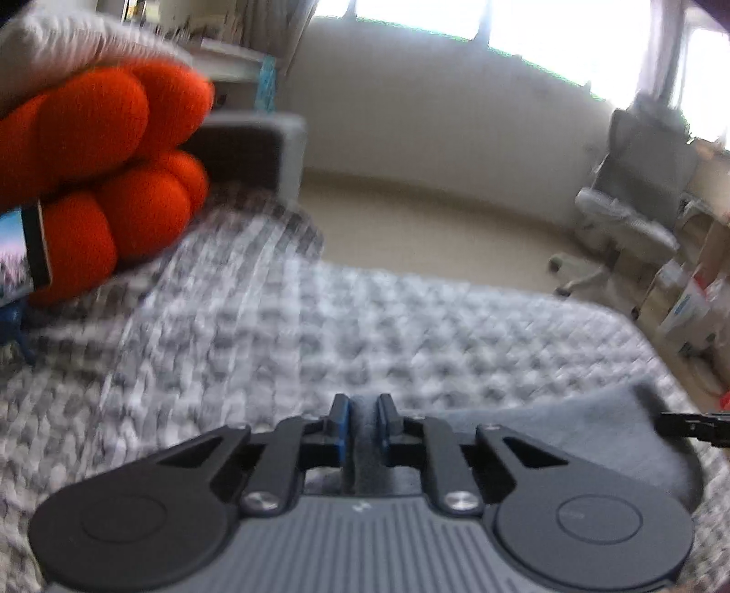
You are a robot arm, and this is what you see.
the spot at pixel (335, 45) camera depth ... 149cm
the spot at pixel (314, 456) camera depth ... 9cm
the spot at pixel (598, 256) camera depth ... 186cm
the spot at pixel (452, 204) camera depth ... 207cm
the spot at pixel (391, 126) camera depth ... 180cm
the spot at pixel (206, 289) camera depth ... 32cm
